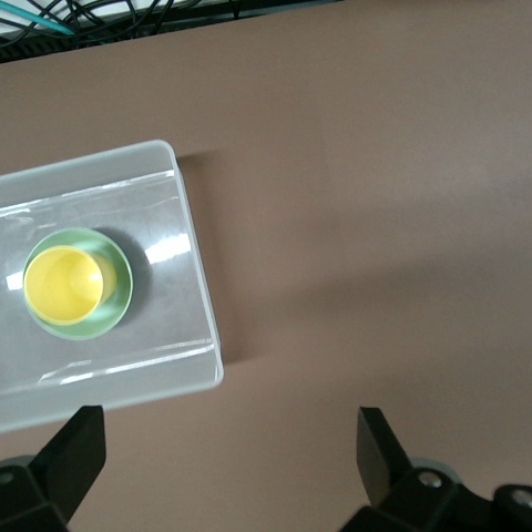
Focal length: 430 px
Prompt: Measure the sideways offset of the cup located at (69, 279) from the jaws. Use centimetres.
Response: 19.0 centimetres left

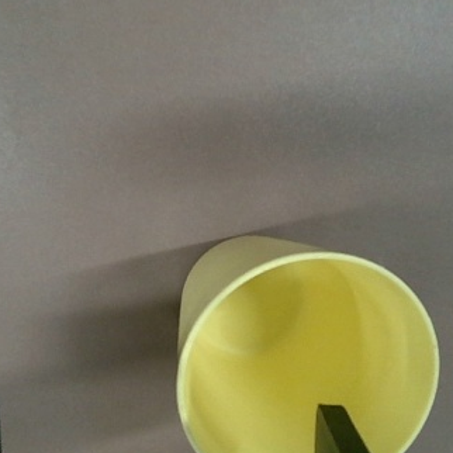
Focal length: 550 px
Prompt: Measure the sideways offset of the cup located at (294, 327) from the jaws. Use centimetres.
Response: 5.4 centimetres right

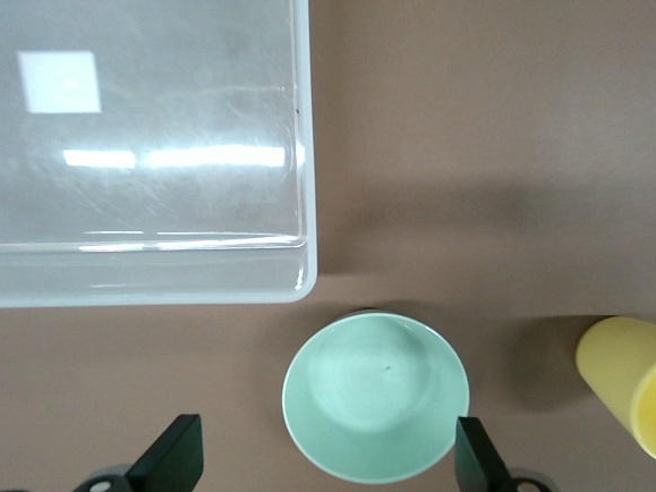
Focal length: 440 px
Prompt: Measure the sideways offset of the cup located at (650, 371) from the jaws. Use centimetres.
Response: 17.3 centimetres right

